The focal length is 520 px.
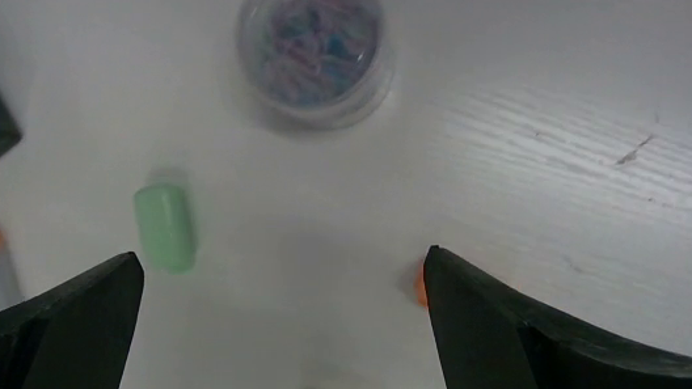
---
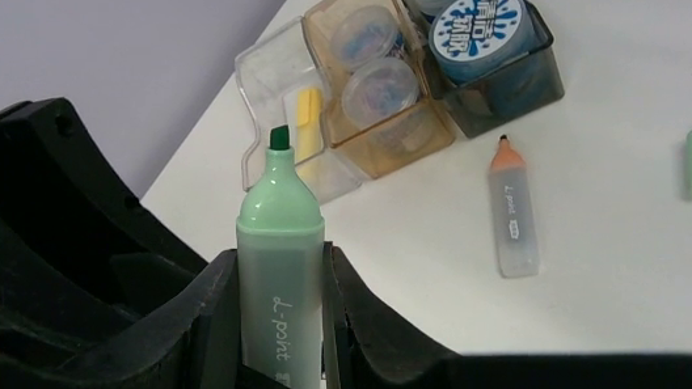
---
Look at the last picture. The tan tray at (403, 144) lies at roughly 39.0 cm from the camera.
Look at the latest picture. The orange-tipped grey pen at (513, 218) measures 2.5 cm across.
